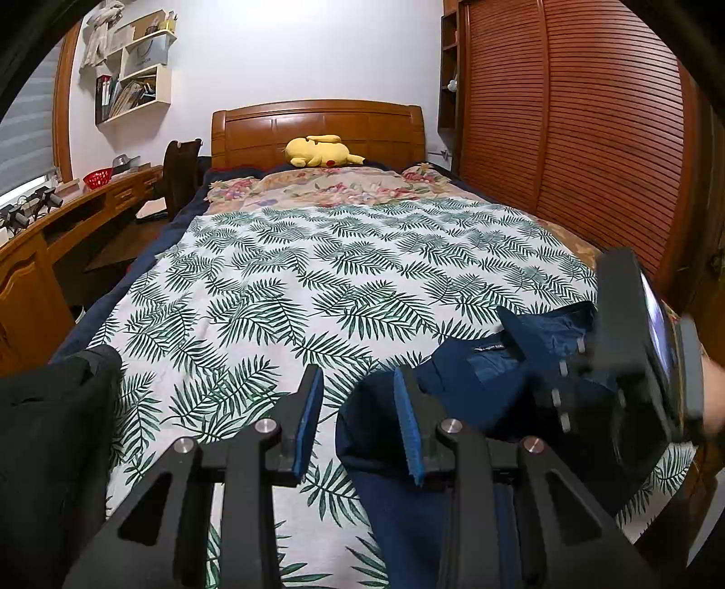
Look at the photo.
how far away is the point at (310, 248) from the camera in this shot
64 centimeters
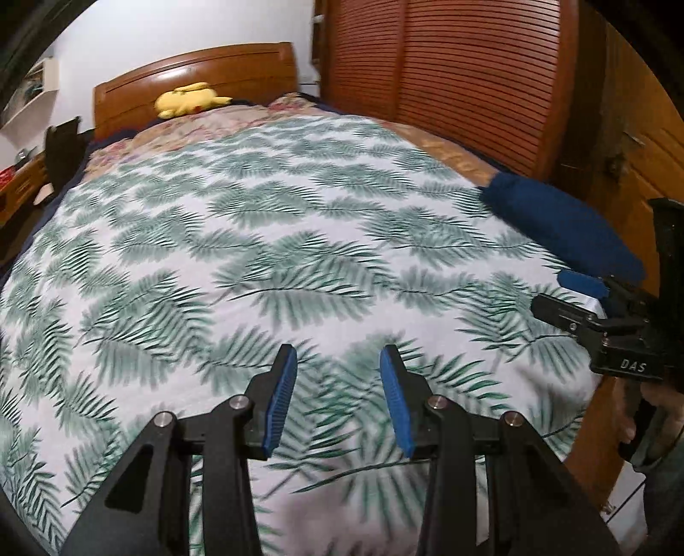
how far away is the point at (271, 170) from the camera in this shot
54 centimeters
